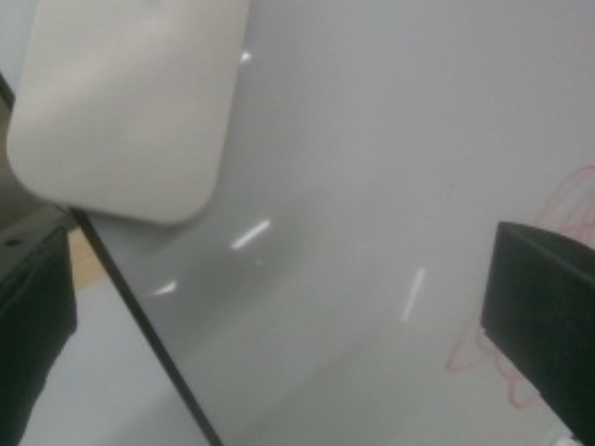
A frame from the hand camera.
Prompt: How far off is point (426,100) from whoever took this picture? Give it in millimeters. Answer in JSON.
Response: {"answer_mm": 225}

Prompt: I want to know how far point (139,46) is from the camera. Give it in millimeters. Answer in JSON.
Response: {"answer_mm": 167}

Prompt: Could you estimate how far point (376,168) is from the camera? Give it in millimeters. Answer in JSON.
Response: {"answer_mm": 210}

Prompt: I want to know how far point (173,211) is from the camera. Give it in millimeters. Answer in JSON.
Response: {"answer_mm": 167}

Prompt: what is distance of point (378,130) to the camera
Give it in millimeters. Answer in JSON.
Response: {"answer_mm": 213}

